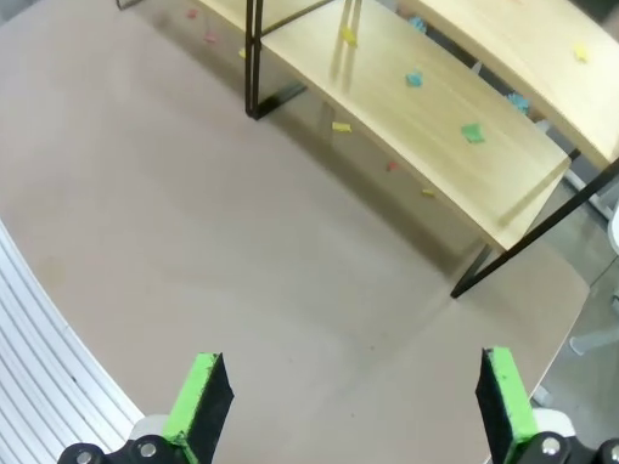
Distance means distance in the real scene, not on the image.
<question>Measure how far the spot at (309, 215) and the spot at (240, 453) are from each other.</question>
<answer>32.8 cm</answer>
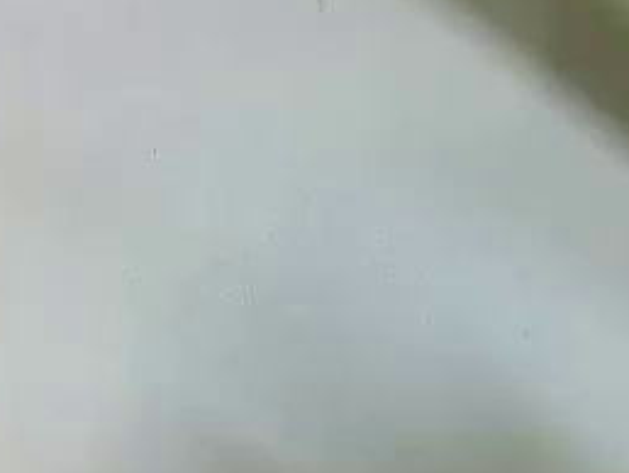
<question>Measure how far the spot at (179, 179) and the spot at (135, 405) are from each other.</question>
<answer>6.5 cm</answer>
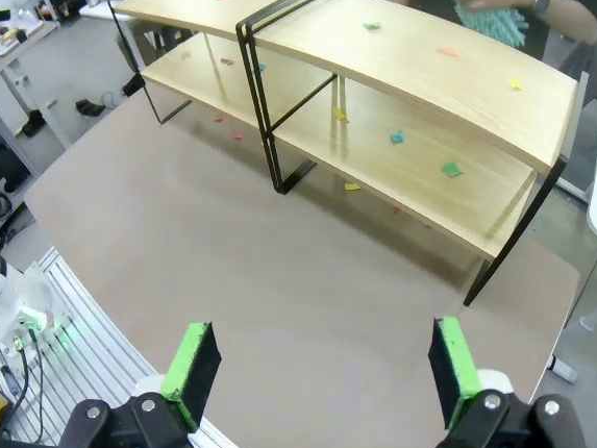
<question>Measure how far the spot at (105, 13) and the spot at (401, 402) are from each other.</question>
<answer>195.6 cm</answer>
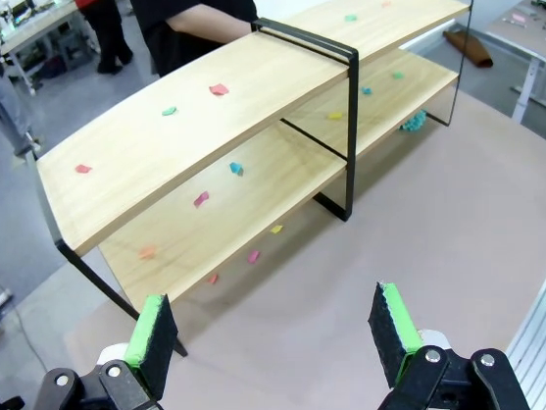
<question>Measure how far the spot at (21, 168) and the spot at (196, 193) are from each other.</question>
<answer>264.7 cm</answer>
